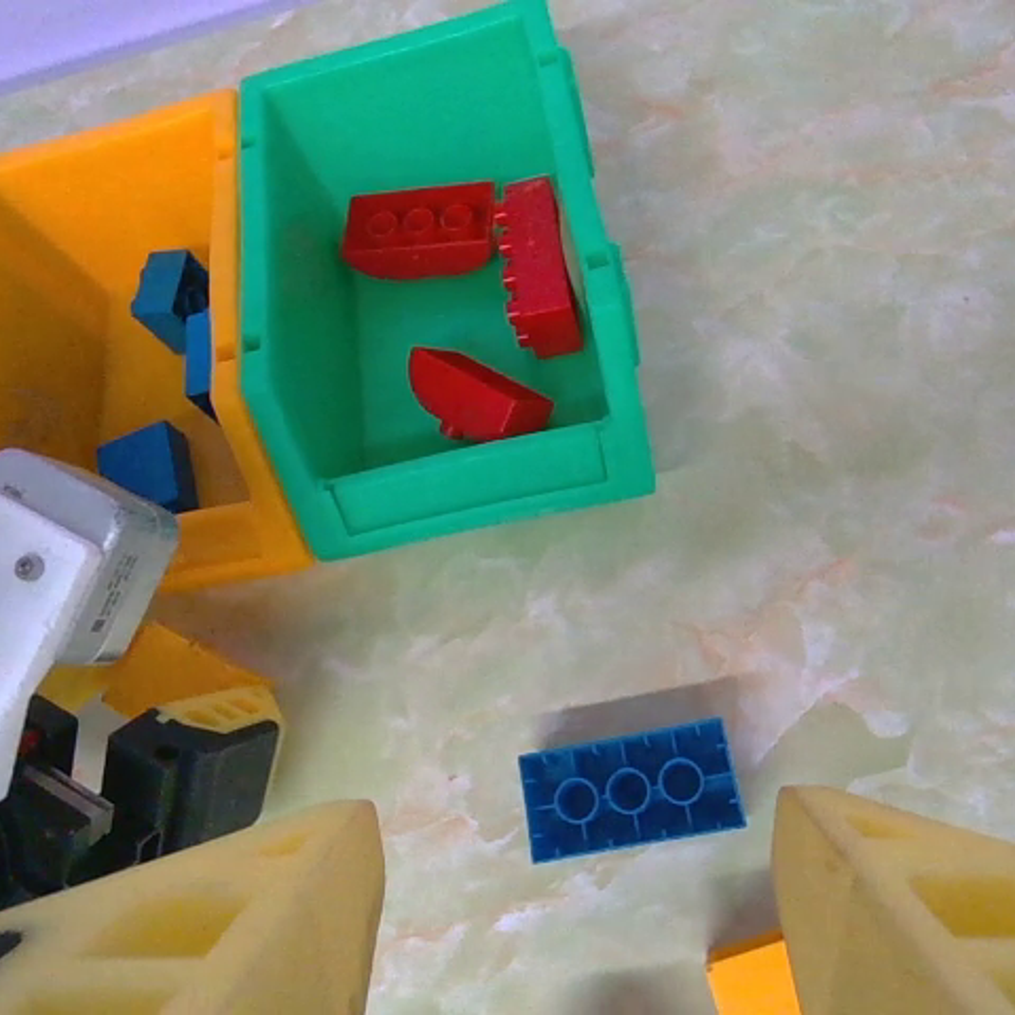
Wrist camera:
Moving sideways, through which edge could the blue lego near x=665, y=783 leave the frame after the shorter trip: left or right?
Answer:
right
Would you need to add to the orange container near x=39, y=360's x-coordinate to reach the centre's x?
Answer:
yes
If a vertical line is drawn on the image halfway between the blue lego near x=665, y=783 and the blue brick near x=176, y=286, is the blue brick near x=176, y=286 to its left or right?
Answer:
left
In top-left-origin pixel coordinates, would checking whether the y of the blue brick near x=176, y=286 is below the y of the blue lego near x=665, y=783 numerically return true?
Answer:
yes
